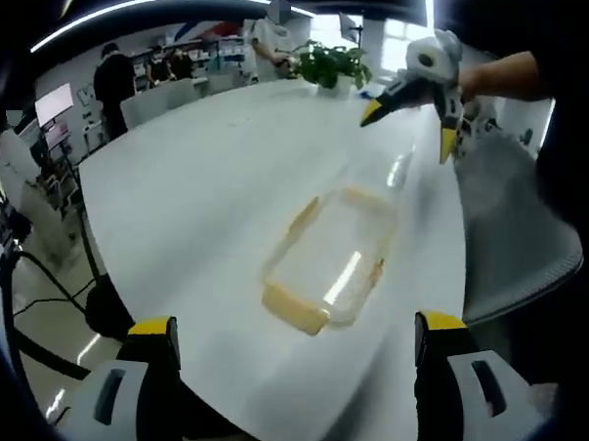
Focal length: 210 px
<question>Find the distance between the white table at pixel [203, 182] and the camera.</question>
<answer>33.2 centimetres.</answer>
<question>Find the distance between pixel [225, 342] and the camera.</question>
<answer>15.9 centimetres.</answer>
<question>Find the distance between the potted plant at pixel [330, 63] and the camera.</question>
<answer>72.9 centimetres.</answer>
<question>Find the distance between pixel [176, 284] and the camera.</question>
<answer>19.8 centimetres.</answer>
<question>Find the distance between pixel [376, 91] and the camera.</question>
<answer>113.7 centimetres.</answer>
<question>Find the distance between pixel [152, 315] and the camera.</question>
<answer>16.8 centimetres.</answer>
